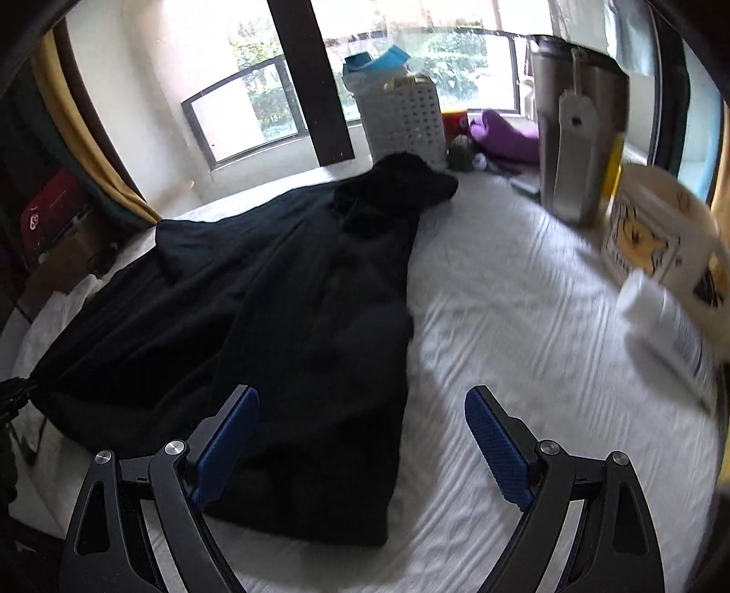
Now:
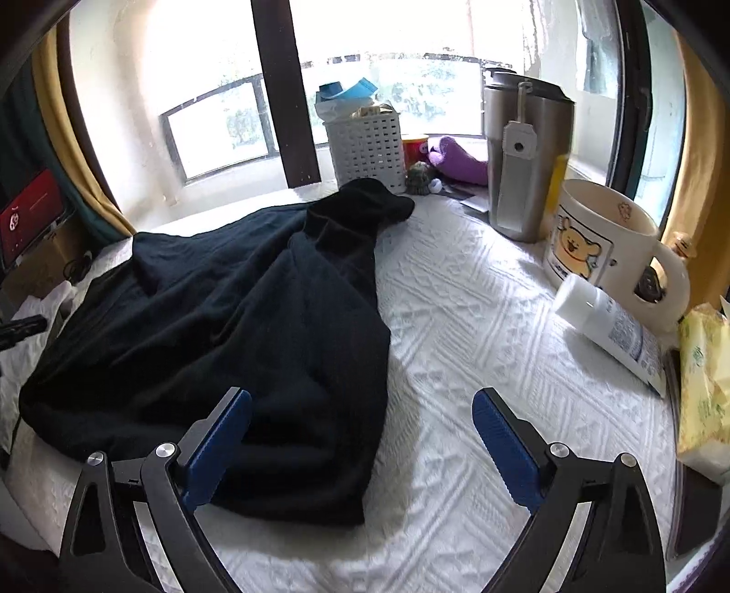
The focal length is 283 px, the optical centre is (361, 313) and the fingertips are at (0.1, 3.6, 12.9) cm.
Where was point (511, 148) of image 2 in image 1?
[567, 123]
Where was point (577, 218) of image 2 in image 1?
[642, 208]
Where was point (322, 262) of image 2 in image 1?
[349, 247]
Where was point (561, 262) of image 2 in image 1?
[622, 255]
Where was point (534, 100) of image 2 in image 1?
[588, 70]
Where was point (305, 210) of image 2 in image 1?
[337, 192]
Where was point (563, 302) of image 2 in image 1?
[630, 304]
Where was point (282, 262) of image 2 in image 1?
[307, 247]
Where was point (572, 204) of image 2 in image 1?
[637, 191]
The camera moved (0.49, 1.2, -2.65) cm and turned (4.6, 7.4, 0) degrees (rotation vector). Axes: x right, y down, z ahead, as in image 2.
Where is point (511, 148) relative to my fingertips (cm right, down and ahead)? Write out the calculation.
Match in image 1: (567, 123)
Lens distortion: too large to triangulate
Depth ≈ 17.7 cm
Right of the camera ≈ 12.1 cm
Down from the camera ≈ -13.4 cm
Offset = (right, down, depth) - fingertips = (12.1, -13.4, 17.7) - (0.1, 3.6, 12.9) = (12.0, -17.0, 4.8) cm
Between the fingers? no
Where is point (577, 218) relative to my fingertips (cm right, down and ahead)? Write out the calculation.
Match in image 1: (642, 208)
Lens distortion: too large to triangulate
Depth ≈ 15.0 cm
Right of the camera ≈ 15.4 cm
Down from the camera ≈ -6.8 cm
Offset = (right, down, depth) - fingertips = (15.4, -6.8, 15.0) - (0.1, 3.6, 12.9) = (15.3, -10.4, 2.1) cm
Between the fingers? no
